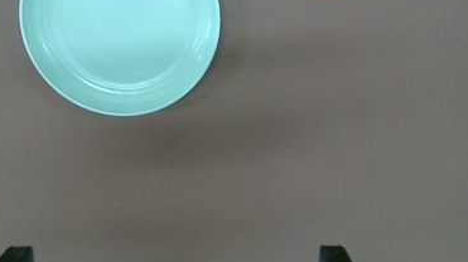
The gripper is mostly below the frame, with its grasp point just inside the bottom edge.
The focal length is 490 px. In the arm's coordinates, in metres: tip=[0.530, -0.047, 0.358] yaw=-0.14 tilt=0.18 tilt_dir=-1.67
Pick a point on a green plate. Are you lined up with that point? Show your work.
Green plate: at (121, 18)
Spot straight below the gripper: (195, 43)
Error right in the picture ~ -0.074 m
Error up in the picture ~ 0.026 m
Picture right, in the arm's axes = (cos(yaw), sin(yaw)) = (cos(-0.14), sin(-0.14)) = (0.990, -0.140)
Picture up, in the arm's axes = (-sin(yaw), cos(yaw)) = (0.140, 0.990)
Move = error right * picture right + error up * picture up = -0.074 * (0.990, -0.140) + 0.026 * (0.140, 0.990) = (-0.070, 0.036) m
Goal = tip + move = (0.530, -0.047) + (-0.070, 0.036) = (0.460, -0.011) m
Distance to move = sqrt((-0.070)**2 + 0.036**2) = 0.079 m
Lined up (within 0.02 m)? 0.079 >= 0.02, so no
